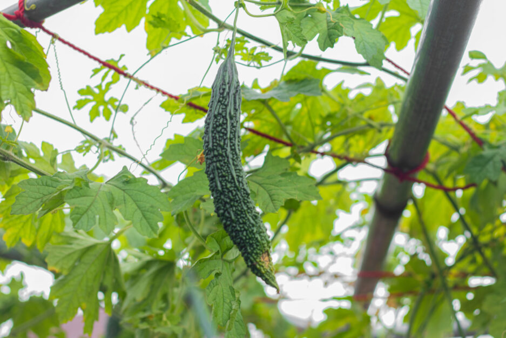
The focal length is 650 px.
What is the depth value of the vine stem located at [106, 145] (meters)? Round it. Depth: 0.77 m.
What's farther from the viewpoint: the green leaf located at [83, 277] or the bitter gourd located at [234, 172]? I think the green leaf.
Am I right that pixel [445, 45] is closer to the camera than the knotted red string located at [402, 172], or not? yes
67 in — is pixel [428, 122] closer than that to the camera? yes
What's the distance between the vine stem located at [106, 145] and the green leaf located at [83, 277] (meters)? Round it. Roughly 0.19 m in a straight line.
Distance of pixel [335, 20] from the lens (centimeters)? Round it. Roughly 68 cm.
